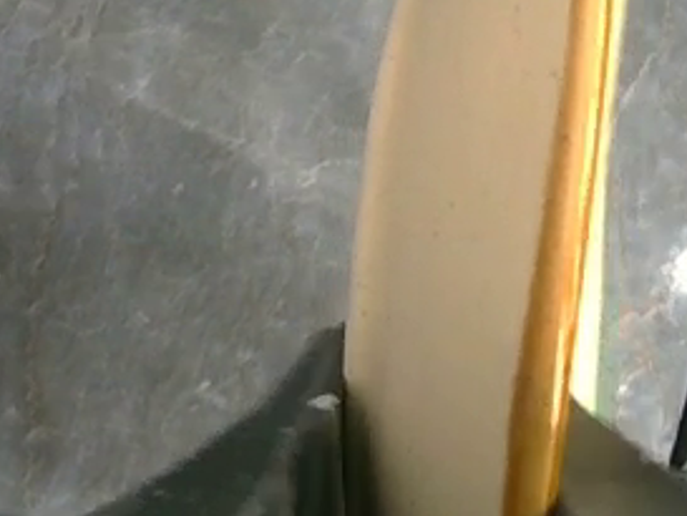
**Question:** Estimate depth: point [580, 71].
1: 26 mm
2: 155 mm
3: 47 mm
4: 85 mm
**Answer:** 4

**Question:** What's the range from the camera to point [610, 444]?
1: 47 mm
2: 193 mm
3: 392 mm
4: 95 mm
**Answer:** 4

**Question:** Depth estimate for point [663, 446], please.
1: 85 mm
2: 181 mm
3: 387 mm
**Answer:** 3

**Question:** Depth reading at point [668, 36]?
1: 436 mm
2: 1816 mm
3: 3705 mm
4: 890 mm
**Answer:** 1

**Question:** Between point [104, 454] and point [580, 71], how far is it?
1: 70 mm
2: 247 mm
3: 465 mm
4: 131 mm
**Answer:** 2

